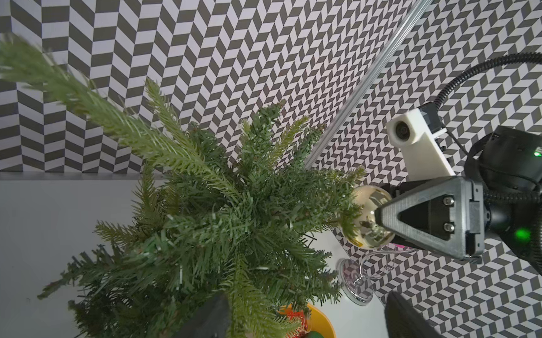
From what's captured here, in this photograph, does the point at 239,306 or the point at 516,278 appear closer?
the point at 239,306

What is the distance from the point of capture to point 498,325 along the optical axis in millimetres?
508

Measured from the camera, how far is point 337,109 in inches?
31.27

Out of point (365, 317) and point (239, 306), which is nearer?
point (239, 306)

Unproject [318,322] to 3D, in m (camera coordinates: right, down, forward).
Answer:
(0.107, 0.320, 0.449)

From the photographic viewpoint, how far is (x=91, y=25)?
1.105ft

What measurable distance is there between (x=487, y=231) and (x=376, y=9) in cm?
59.8

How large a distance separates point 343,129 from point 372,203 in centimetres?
67.4

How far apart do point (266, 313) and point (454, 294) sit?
2.455 feet

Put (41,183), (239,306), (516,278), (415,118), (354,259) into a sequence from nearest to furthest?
1. (239,306)
2. (415,118)
3. (41,183)
4. (516,278)
5. (354,259)

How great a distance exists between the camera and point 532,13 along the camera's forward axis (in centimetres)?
45.4

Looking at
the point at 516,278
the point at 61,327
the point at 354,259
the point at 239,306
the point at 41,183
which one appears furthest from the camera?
the point at 354,259

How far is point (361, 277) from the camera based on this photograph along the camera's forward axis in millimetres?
674

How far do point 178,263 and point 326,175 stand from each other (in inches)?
5.30

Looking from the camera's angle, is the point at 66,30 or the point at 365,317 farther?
the point at 365,317

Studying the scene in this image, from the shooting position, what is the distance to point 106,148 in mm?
472

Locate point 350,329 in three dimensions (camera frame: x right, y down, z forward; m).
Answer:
(0.220, 0.413, 0.544)

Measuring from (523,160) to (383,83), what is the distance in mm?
590

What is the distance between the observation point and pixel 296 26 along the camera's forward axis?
0.484 meters

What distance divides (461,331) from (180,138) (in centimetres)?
89.8

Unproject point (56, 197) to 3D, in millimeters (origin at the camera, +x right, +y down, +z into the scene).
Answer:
(-390, 50, 419)

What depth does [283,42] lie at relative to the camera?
49.7 cm

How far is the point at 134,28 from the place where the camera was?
0.360 meters
